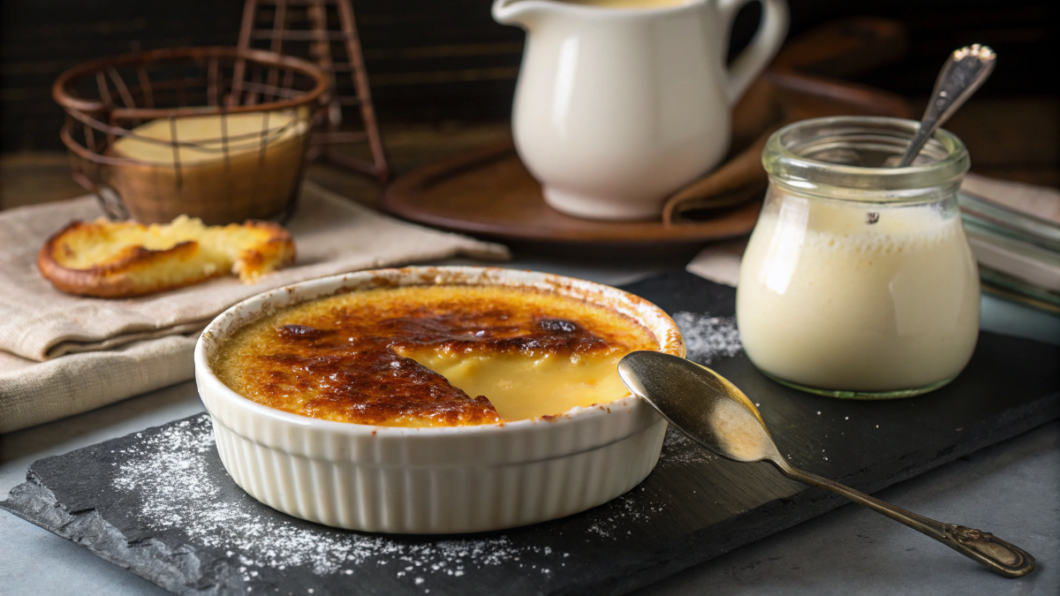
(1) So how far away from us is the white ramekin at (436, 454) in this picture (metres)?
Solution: 0.380 m.
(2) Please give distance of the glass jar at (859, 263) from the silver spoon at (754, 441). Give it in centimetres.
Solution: 7.4 cm.
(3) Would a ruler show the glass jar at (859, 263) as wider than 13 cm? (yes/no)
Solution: No.
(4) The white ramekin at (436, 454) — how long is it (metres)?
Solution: 0.114 m.
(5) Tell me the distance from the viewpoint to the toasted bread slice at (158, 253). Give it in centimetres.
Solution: 53.7 cm.
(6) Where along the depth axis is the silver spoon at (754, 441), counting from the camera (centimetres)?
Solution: 41.2 cm.
